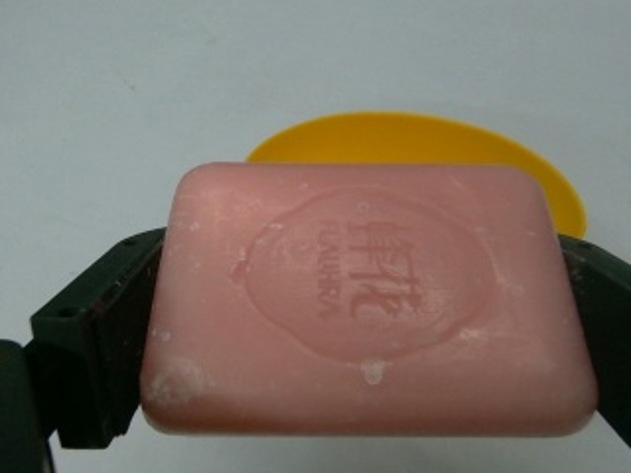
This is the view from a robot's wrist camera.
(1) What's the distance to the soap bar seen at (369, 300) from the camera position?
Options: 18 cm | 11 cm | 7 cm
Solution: 7 cm
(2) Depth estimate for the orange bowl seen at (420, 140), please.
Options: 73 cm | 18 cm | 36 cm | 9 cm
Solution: 18 cm
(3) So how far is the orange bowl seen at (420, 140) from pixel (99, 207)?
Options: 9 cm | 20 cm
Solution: 20 cm
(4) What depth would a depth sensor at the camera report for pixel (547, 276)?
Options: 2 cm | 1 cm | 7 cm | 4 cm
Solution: 7 cm
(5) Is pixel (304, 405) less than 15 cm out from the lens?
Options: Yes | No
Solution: Yes
